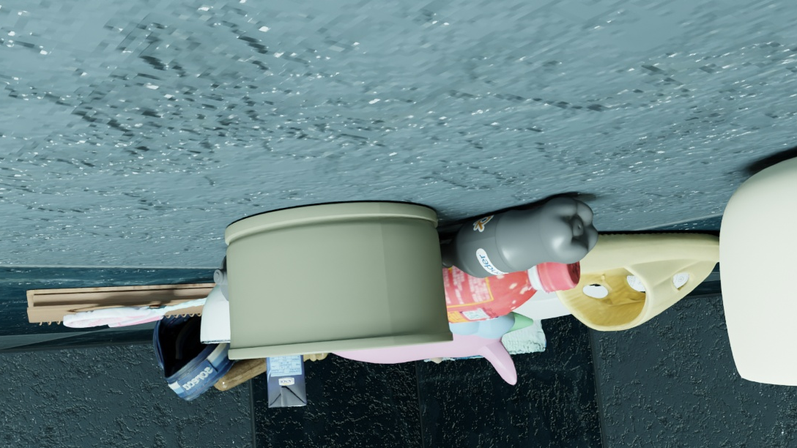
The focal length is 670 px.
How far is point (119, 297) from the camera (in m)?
0.702
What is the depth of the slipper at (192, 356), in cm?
86.6
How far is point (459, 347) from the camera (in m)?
0.590
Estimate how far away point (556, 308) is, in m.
0.792
